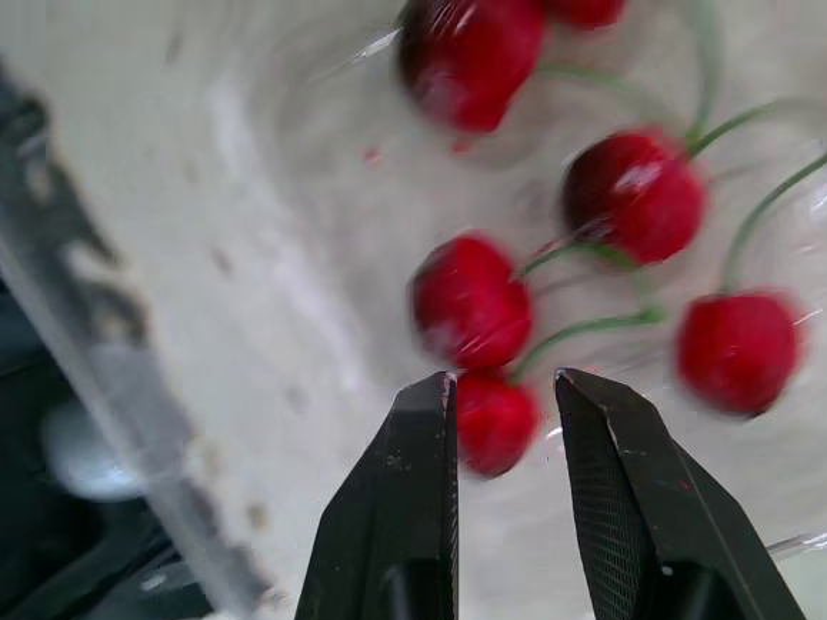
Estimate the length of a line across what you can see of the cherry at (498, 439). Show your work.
True span ≈ 2.5 cm
Edge pixels: (498, 375), (498, 475)
Span in the image = 475 − 375 = 100 px
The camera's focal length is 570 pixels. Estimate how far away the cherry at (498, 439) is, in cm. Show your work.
Distance = focal length × true span / span in the image = 570 × 2.5 / 100 = 14.2 cm
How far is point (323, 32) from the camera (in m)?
0.130
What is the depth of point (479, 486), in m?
0.156
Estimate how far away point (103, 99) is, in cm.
14.1
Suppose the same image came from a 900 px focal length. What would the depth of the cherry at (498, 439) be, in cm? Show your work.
Distance = focal length × true span / span in the image = 900 × 2.5 / 100 = 22.5 cm
